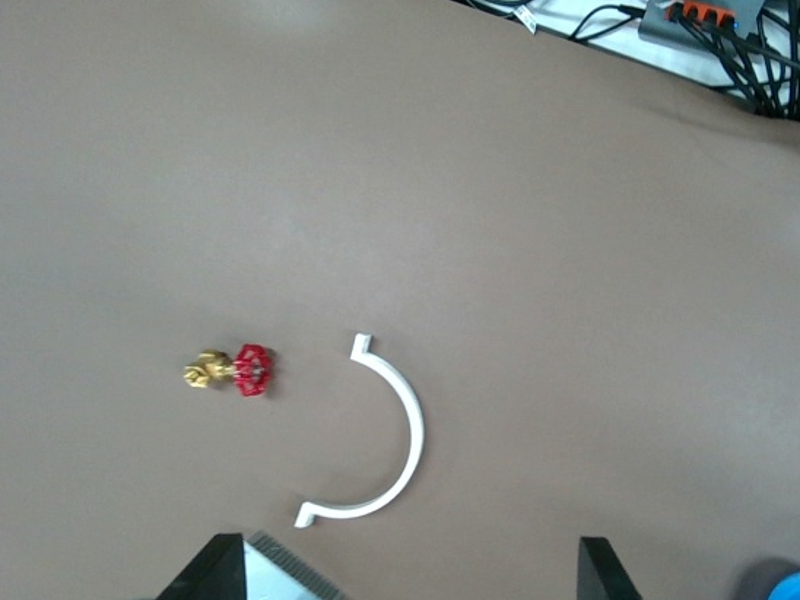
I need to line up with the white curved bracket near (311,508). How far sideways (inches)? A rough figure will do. 5 in left
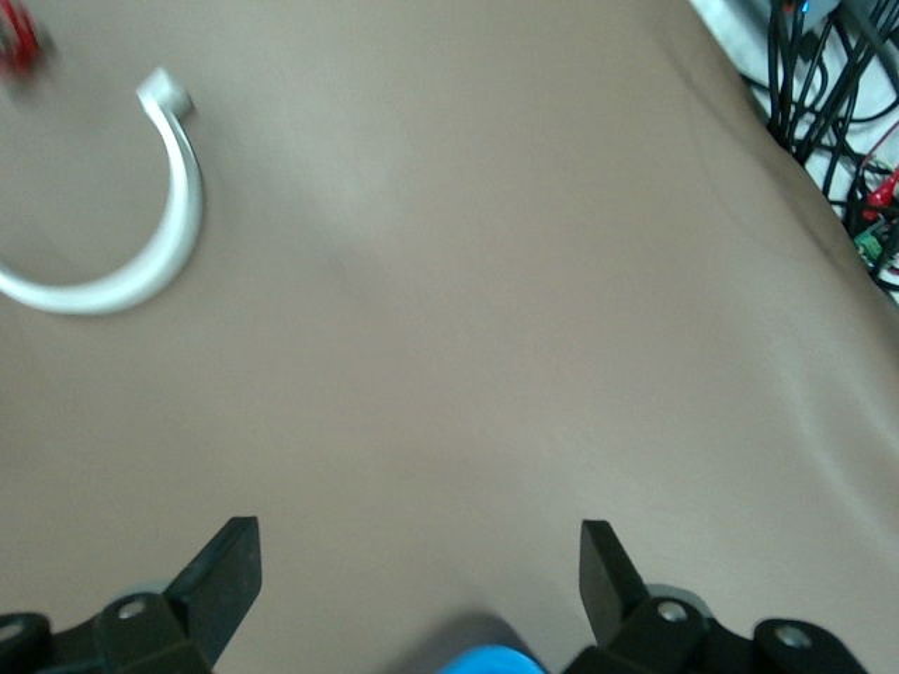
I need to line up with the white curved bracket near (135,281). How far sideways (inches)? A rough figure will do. 8 in left
